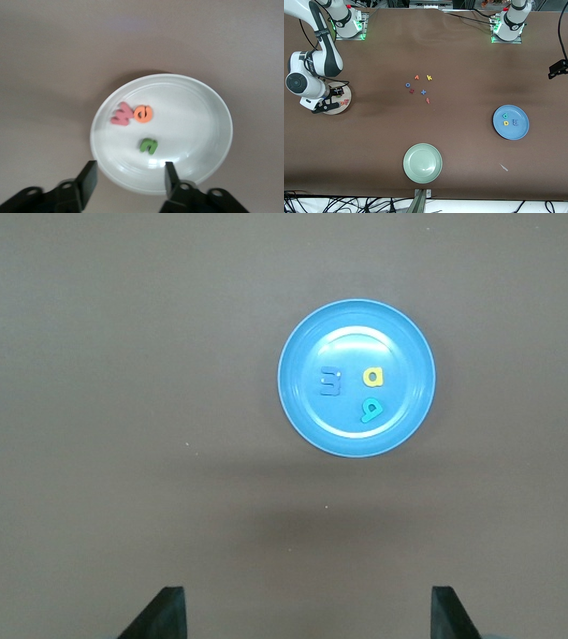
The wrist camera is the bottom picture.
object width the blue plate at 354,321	19.9cm
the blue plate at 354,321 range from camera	52.6cm
